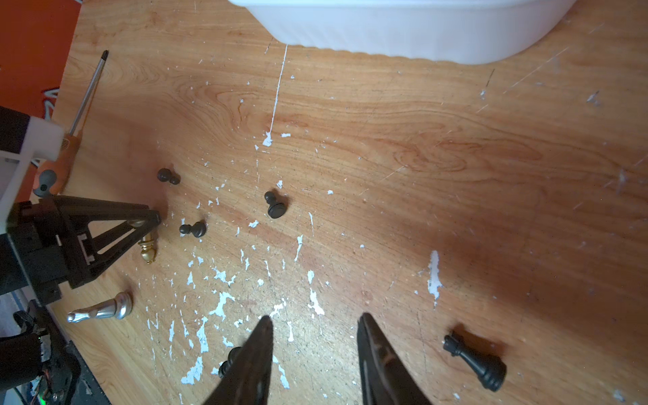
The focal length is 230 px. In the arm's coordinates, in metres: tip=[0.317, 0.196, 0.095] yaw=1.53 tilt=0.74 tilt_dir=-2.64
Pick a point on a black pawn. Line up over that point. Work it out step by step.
Black pawn: at (277, 207)
Going straight down, the gripper lands at: (364, 288)
Offset right in the picture ~ -0.071 m
Offset up in the picture ~ 0.058 m
Picture right, in the arm's axes = (cos(yaw), sin(yaw)) = (cos(1.53), sin(1.53)) = (0.041, 0.999)
Picture up, in the arm's axes = (-sin(yaw), cos(yaw)) = (-0.999, 0.041)
Move = offset right * picture right + offset up * picture up = -0.071 * (0.041, 0.999) + 0.058 * (-0.999, 0.041) = (-0.061, -0.069) m
Target = tip + move = (0.317, 0.196) + (-0.061, -0.069) = (0.256, 0.127) m
Distance to move = sqrt((-0.061)**2 + (-0.069)**2) = 0.092 m
Already lined up (within 0.02 m)? 0.092 >= 0.02, so no
